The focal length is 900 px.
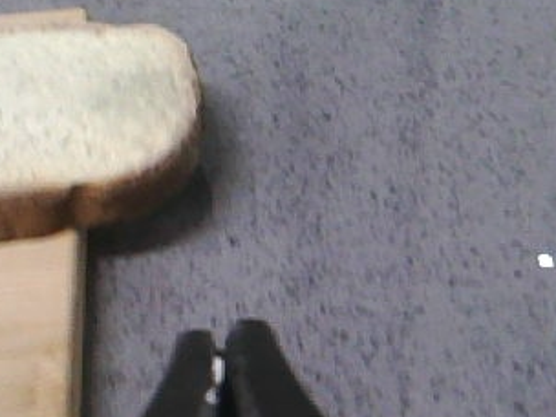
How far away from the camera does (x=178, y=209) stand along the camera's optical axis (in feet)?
1.026

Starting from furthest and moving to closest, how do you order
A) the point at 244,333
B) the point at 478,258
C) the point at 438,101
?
the point at 438,101
the point at 478,258
the point at 244,333

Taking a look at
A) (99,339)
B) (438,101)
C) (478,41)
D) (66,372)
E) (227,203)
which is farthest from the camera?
(478,41)

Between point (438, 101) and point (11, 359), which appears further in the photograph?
point (438, 101)

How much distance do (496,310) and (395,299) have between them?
2.9 cm

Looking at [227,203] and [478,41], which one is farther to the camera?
[478,41]

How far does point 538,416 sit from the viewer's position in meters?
0.245

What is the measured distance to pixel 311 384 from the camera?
0.831 ft

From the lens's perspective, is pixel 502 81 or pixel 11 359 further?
pixel 502 81

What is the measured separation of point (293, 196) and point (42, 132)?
3.49 inches

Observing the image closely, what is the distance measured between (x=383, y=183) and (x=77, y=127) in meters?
0.108

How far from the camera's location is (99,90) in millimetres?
313

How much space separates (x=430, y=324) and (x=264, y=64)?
6.16 inches

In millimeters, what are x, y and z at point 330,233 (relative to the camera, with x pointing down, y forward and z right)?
(8, 300, 17)

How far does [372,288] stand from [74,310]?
0.090 metres

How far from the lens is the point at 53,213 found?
0.272 metres

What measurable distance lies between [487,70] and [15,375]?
0.230 metres

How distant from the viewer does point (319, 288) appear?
28.1 cm

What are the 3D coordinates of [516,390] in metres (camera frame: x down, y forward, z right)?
(0.048, 0.251, 0.063)

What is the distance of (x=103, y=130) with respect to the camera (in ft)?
0.961

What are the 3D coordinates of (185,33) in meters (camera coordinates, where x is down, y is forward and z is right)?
(-0.080, 0.406, -0.042)

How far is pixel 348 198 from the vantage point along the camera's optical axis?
1.028 ft

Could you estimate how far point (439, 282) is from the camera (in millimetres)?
282
